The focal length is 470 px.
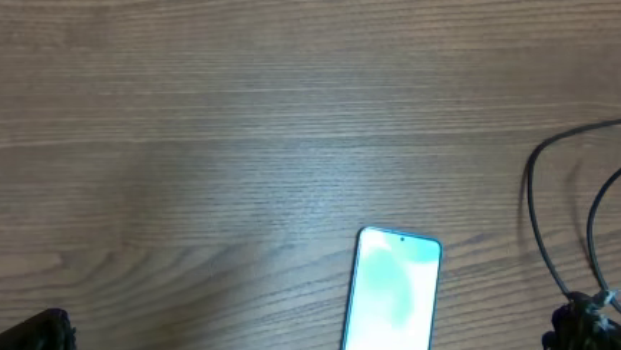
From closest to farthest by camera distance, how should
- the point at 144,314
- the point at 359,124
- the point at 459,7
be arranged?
the point at 144,314 → the point at 359,124 → the point at 459,7

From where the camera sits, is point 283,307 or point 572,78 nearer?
point 283,307

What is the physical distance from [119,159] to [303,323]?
20.4 centimetres

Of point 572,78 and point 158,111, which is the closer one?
point 158,111

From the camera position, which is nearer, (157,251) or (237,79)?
(157,251)

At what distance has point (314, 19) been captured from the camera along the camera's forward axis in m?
0.429

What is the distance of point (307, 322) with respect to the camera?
15.40 inches

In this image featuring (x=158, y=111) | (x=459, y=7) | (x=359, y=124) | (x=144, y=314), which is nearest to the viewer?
(x=144, y=314)

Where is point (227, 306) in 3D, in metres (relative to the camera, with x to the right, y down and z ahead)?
(-0.068, 0.107, 0.382)

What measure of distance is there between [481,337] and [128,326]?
0.986 ft

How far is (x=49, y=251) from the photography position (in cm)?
36.3

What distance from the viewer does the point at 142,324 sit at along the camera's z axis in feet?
1.208

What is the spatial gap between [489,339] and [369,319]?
115 mm

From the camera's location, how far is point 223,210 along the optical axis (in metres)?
0.391

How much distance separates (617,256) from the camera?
0.450m

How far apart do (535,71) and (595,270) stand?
0.199 meters

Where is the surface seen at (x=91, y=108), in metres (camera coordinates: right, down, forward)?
(-0.183, -0.056, 0.383)

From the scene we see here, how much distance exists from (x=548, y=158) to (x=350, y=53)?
0.216 meters

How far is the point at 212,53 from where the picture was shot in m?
0.408

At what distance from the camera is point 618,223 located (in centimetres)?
45.6

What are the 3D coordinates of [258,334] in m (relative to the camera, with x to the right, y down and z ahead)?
(-0.043, 0.131, 0.383)

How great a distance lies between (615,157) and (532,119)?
0.312ft

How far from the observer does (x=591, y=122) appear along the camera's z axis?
1.527 ft
